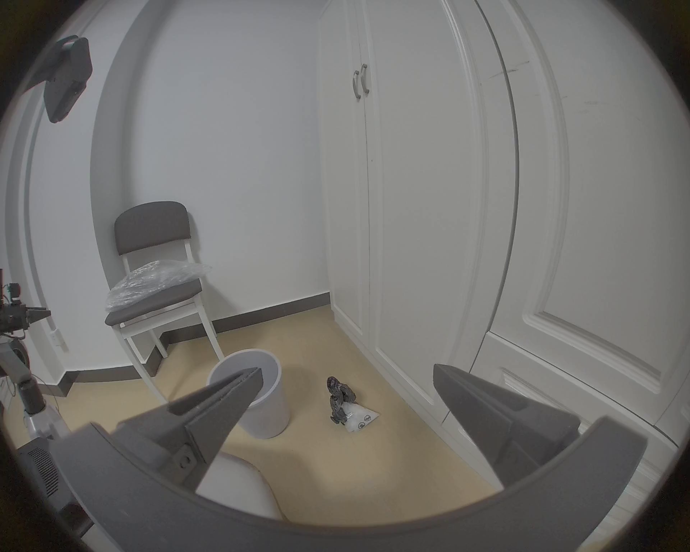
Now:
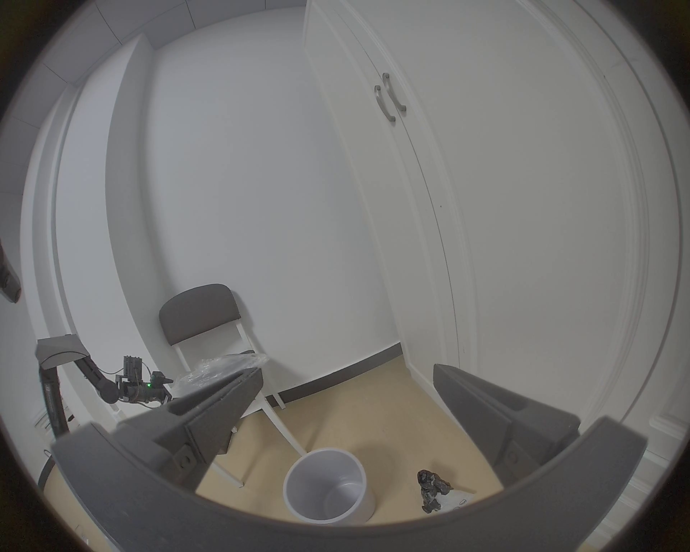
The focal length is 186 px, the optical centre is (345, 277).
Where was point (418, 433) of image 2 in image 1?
[333, 361]
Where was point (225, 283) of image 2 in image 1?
[183, 202]
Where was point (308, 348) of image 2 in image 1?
[247, 280]
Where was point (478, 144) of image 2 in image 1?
[400, 122]
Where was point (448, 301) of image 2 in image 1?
[366, 234]
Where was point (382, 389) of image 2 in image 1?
[308, 327]
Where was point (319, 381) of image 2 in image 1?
[252, 314]
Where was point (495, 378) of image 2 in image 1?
[393, 294]
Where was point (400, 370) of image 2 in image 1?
[326, 314]
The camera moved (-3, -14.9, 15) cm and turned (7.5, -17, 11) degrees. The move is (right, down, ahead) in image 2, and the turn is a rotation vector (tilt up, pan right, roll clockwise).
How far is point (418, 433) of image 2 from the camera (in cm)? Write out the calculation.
In image 1: (333, 361)
Lens distortion: too large to triangulate
Depth by eye ≈ 57.3 cm
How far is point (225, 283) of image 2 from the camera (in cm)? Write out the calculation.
In image 1: (183, 202)
Lens distortion: too large to triangulate
Depth by eye ≈ 81.0 cm
